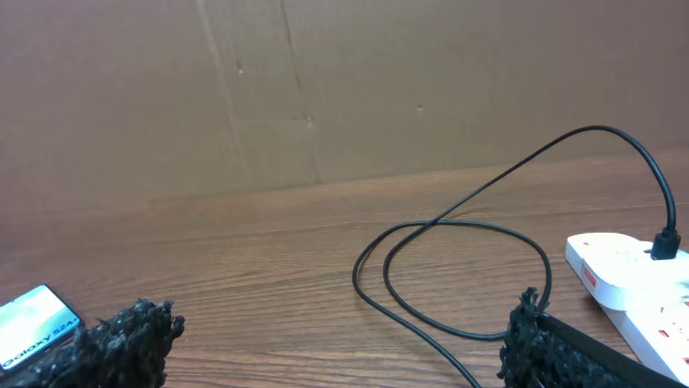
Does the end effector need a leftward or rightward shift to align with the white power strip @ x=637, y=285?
right
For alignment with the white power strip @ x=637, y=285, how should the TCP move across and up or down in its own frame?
right: 21.4 centimeters, down: 9.4 centimeters
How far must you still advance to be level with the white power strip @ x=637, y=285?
about 13.0 centimeters
